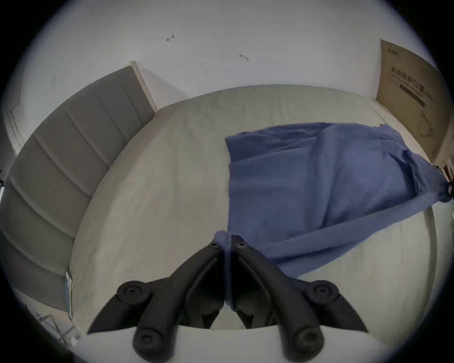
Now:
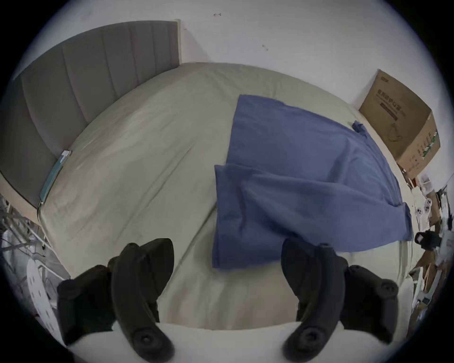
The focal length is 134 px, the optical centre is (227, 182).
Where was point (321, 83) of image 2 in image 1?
[323, 81]
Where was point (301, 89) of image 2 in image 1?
[303, 109]
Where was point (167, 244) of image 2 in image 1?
on the gripper
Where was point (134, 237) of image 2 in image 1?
out of view
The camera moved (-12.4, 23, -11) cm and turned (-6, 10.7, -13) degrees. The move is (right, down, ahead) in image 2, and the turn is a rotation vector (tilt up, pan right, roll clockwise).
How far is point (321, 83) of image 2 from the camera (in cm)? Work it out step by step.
In image 1: (323, 81)
Lens distortion: too large to triangulate
Estimated depth ≈ 65.3 cm
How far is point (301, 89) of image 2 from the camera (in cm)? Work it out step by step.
In image 1: (303, 109)
Lens distortion: too large to triangulate
Estimated depth ≈ 49.1 cm
